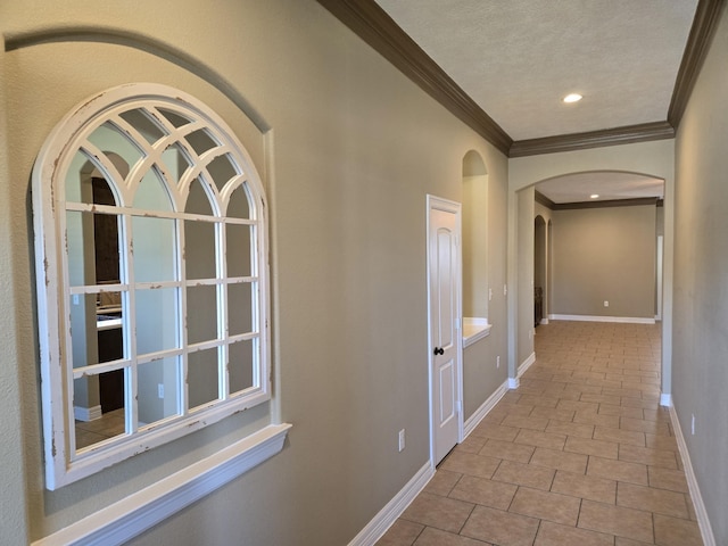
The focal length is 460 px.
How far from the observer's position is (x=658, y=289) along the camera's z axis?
10.9 meters

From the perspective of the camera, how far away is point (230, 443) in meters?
1.60

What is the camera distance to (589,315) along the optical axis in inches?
421

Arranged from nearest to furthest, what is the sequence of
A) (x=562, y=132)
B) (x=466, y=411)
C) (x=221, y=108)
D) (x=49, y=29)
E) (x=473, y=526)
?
(x=49, y=29) < (x=221, y=108) < (x=473, y=526) < (x=466, y=411) < (x=562, y=132)

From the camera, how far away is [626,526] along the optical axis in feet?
8.73

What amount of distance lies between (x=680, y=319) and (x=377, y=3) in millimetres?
3451

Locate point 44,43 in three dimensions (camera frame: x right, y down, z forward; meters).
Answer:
(-0.75, -0.54, 1.08)

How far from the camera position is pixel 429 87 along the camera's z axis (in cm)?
312

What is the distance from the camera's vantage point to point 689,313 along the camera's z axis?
128 inches

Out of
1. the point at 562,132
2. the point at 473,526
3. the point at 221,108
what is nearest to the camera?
the point at 221,108

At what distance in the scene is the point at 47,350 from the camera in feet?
3.51

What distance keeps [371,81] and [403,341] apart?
1490 mm

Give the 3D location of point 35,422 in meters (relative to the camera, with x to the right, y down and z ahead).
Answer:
(-0.76, 0.35, 1.07)

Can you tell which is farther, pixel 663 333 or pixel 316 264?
pixel 663 333

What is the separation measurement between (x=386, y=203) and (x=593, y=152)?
3336 millimetres

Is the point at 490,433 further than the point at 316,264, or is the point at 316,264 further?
the point at 490,433

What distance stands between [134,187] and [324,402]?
4.05 ft

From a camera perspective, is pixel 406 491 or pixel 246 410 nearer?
pixel 246 410

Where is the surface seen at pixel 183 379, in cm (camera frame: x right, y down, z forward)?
(-55, 32, 140)

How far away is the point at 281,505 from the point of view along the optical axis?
182cm

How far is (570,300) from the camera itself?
10.9m

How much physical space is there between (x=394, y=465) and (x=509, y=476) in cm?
106

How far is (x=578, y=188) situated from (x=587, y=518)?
22.4 feet
